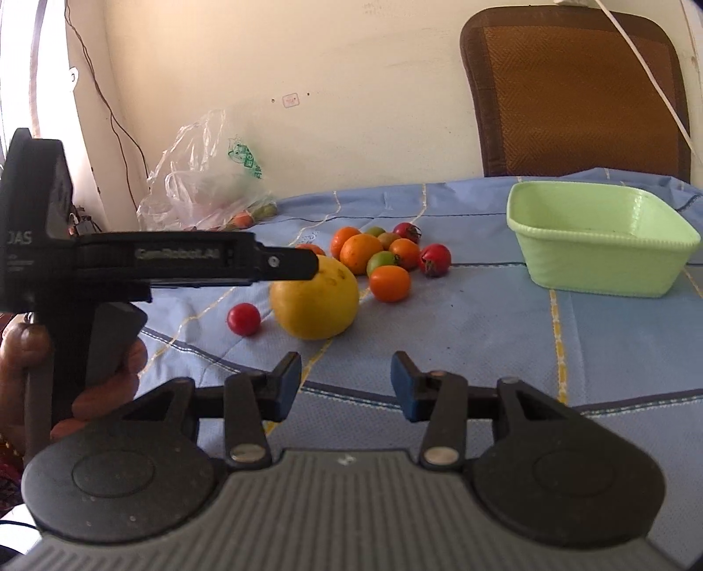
Question: Using the large yellow citrus seen at <318, 308> as the anchor, say whether the pale green basket seen at <584, 236> is right or left of it in the image.
Answer: Right.

Question: is the orange tomato seen at <389, 282> left or right of the pale green basket seen at <584, 236> in this picture?
Answer: Left.

Question: Would the orange tomato seen at <389, 282> be narrow enough to fit between fingers spread 1 cm apart?
Answer: Nope.

Question: Which is it for the orange tomato seen at <389, 282> to reach the pale green basket seen at <584, 236>: farther from the camera, or closer to it?
Answer: Closer.

